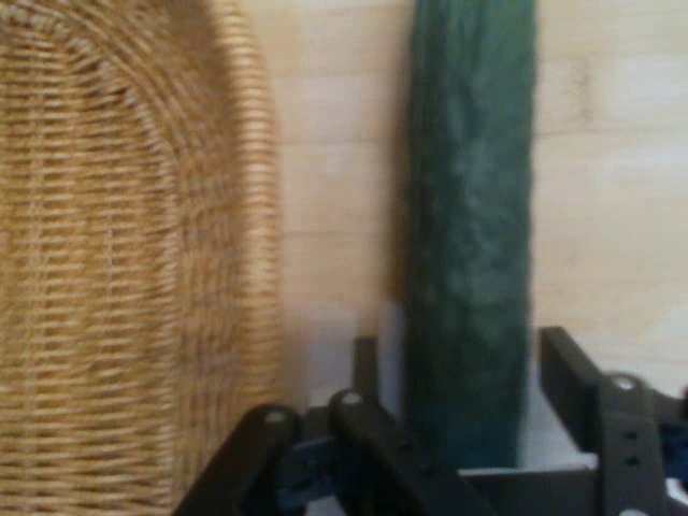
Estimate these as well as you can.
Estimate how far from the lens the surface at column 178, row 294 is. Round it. around 23 cm
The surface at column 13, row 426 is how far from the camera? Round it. around 23 cm
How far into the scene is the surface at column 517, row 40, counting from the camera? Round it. around 19 cm
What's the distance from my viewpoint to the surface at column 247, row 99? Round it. around 21 cm
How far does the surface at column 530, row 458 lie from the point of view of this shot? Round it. around 21 cm
